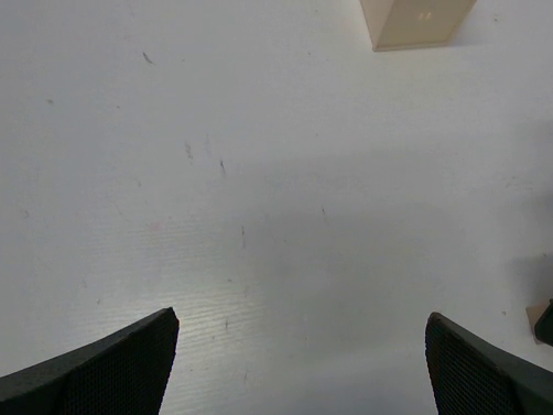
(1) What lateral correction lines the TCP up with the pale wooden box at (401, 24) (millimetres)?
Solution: right 72 mm
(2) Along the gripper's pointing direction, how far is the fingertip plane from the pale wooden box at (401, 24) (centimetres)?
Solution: about 29.6 cm
